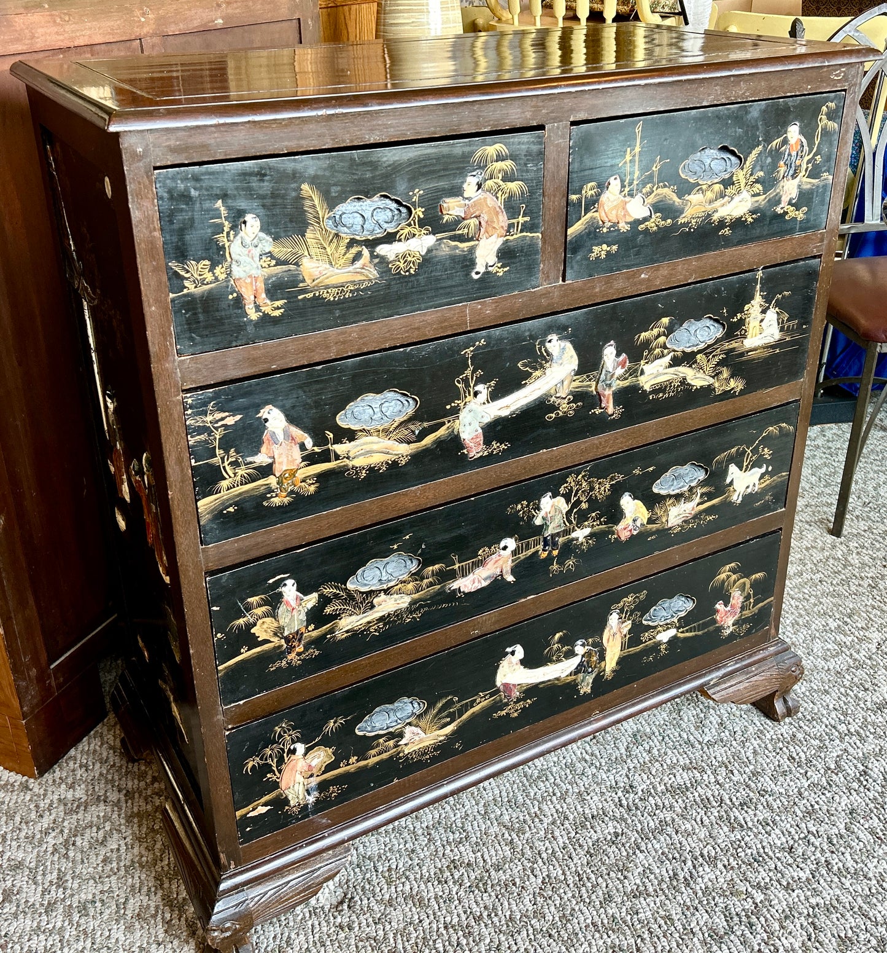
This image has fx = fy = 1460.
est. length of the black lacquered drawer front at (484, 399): 0.8 m
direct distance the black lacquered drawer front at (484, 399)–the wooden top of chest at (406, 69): 0.4 m
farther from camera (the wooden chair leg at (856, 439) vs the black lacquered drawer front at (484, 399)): the wooden chair leg
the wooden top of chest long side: 1.0 m
